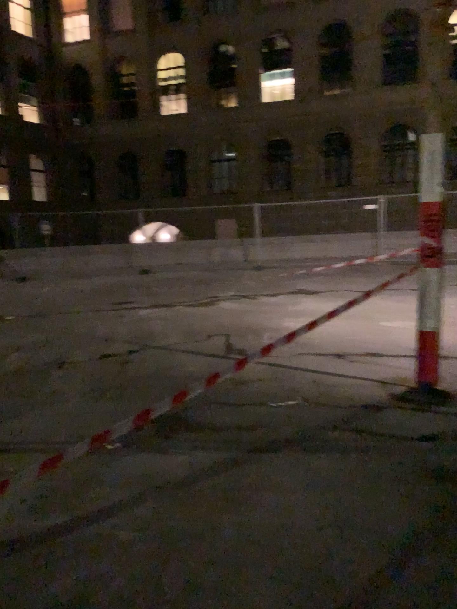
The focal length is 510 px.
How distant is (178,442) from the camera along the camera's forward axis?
11.3 feet

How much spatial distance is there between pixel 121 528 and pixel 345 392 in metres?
2.26

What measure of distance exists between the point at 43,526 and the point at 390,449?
2001mm

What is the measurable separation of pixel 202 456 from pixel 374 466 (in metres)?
1.03

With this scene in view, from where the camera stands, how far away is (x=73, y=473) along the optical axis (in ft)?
10.1

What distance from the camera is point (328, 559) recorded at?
2.14 m

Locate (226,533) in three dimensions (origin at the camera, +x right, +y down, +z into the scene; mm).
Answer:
(-6, 1104, 2379)

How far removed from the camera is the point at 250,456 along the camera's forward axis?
3.13m

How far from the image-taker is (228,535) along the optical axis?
2.36 m

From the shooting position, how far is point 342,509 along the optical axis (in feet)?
8.18

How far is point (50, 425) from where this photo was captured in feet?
12.6

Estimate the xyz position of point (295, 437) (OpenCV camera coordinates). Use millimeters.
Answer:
(448, 926, 3354)

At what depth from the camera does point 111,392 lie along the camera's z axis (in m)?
4.55

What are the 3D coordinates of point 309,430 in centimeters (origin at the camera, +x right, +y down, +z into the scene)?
(56, 91, 345)

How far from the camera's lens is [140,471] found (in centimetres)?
306

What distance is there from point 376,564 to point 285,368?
2.84m

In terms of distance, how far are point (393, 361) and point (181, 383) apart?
2.04 meters
